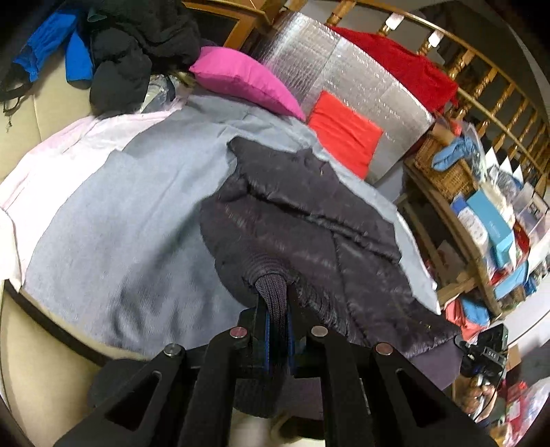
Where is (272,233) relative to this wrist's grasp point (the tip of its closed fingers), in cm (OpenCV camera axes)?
(0.1, -3.5, 20.4)

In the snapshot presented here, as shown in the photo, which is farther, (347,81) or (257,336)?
(347,81)

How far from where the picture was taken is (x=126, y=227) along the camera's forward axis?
0.755 ft

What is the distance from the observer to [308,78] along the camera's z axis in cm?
80.4

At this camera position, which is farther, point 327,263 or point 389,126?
point 389,126

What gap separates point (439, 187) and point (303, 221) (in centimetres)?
80.3

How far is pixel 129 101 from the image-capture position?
0.325 m

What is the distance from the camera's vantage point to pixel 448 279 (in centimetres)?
72.5

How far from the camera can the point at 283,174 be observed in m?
0.405

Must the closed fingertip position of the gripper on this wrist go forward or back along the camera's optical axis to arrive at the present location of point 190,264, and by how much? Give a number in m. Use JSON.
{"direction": "forward", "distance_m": 0.122}

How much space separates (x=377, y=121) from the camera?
89.6 cm

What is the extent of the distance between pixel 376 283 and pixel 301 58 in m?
0.993

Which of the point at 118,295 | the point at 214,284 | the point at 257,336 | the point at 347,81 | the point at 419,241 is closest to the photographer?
the point at 257,336

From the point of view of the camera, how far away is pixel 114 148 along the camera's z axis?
299 millimetres

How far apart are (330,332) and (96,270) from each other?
0.247 meters

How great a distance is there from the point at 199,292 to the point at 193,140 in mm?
346

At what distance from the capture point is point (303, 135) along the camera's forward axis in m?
0.687

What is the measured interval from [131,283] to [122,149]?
27.6 cm

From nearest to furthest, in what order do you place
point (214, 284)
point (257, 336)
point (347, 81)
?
point (257, 336) < point (214, 284) < point (347, 81)

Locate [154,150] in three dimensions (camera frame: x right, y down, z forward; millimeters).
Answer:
(-229, -163, 344)

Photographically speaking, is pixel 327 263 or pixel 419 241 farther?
pixel 419 241

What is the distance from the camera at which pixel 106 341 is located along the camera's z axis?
14.2 centimetres

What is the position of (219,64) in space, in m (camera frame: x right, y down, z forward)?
(-0.137, -0.441, 0.405)

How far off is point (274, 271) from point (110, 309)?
0.189 m

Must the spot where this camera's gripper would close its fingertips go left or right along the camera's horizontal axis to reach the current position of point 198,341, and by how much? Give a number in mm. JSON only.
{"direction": "left", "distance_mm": 79}

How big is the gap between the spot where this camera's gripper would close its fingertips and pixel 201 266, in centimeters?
15.7

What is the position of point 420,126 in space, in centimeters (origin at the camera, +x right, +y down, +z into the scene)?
(80.6, -59.0, 82.8)
